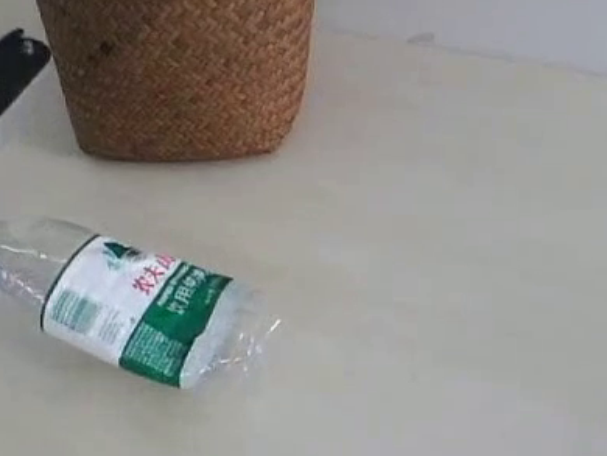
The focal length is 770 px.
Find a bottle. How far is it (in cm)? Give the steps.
Pixel: (178, 324)
Opposite edges: (85, 350), (124, 245)
Size in the image = sqrt((124 - 85)^2 + (350 - 245)^2) = 112 px
Real size ≈ 6.7 cm
Depth = focal length * real size / size in the image = 770 * 6.7 / 112 = 46.1 cm
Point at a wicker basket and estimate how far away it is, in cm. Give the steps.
Pixel: (173, 75)
Opposite edges: (59, 75), (305, 75)
Size in the image = 305 - 59 = 246 px
Real size ≈ 18.2 cm
Depth = focal length * real size / size in the image = 770 * 18.2 / 246 = 57.0 cm
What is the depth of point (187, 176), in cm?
59.0
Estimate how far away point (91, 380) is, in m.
0.467
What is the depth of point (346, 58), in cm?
67.9
